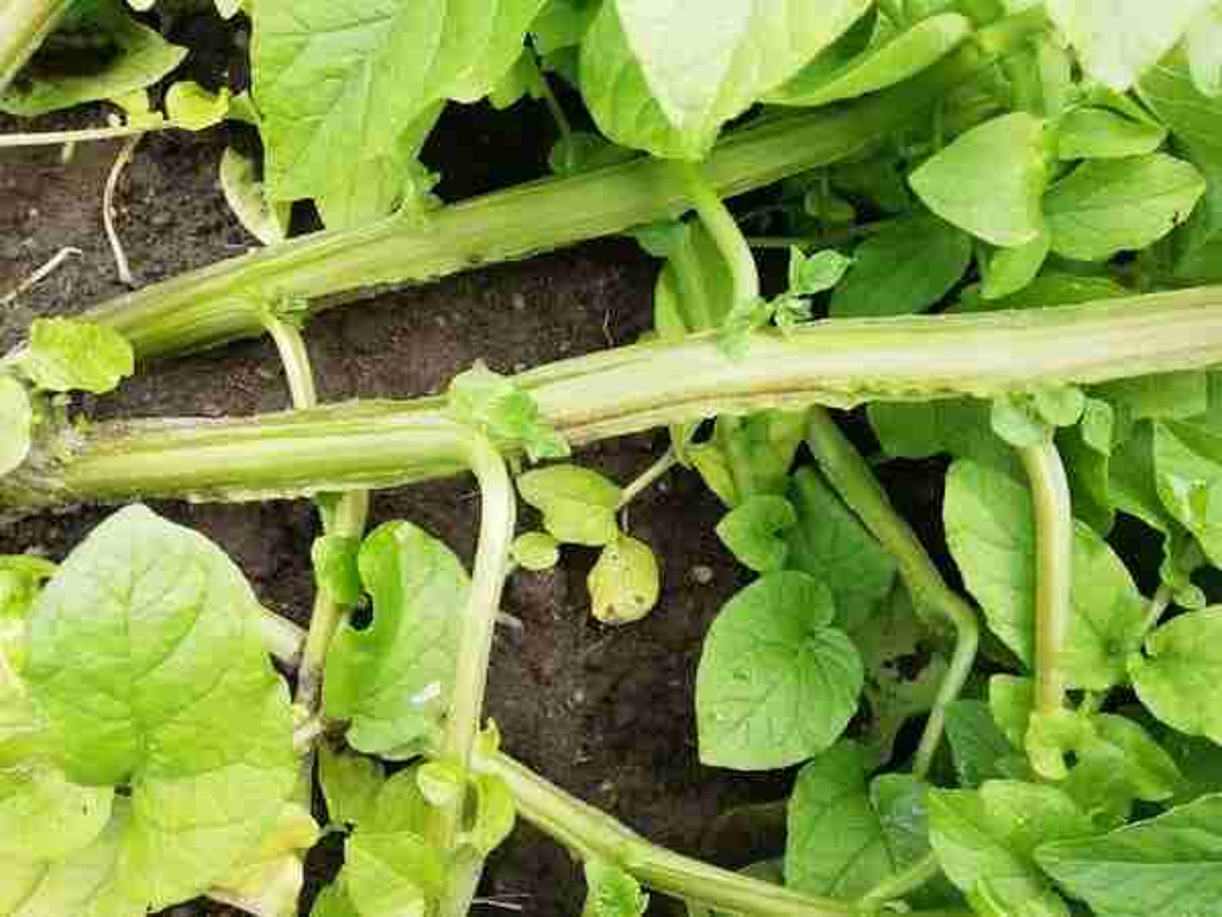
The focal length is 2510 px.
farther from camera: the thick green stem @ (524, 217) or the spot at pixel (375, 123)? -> the thick green stem @ (524, 217)
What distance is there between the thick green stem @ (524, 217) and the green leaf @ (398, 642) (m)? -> 0.119 m
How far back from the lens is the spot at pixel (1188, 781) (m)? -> 0.620 m
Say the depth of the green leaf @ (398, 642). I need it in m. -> 0.585 m
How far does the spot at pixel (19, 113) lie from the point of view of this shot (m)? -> 0.645 m
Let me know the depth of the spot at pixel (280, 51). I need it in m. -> 0.554 m
